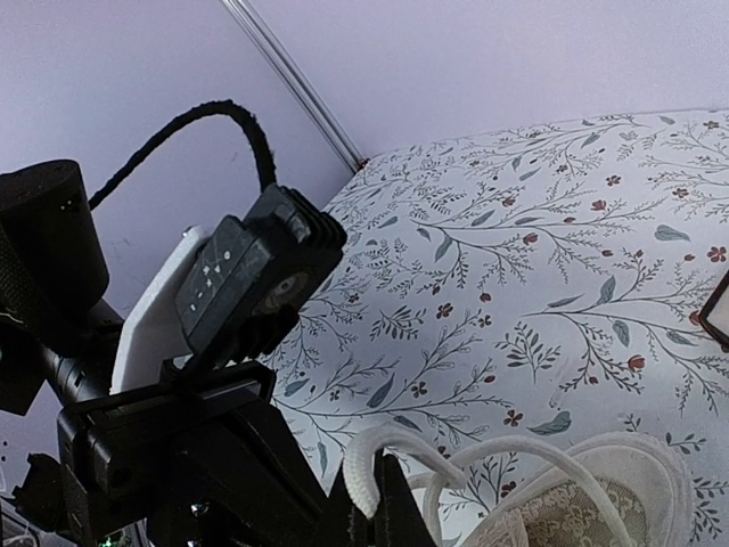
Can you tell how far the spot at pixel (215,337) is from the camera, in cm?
Around 10.3 cm.
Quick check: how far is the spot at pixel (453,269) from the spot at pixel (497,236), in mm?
~55 mm
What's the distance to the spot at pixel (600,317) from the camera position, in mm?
238 mm.
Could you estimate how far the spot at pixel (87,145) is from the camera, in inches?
19.6 in, roughly.
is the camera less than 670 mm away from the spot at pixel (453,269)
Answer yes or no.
yes
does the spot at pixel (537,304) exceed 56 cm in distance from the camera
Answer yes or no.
no
